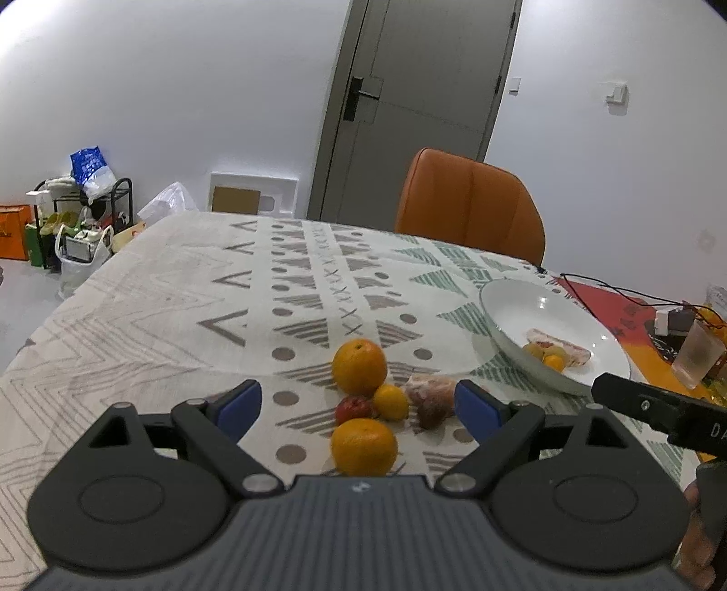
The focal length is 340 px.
Question: Next, the distance between the spot at [91, 299] and the spot at [237, 217]. Give it in cm.
Answer: approx. 28.8cm

Question: Can you tell me which is farther away, the spot at [540, 51] or the spot at [237, 217]?
Answer: the spot at [540, 51]

Question: What is the distance between the camera and the spot at [504, 65] in cm?
Answer: approx. 138.8cm

Question: Which one is closer to the lens, the spot at [419, 103] or the spot at [91, 299], in this image?
Answer: the spot at [91, 299]

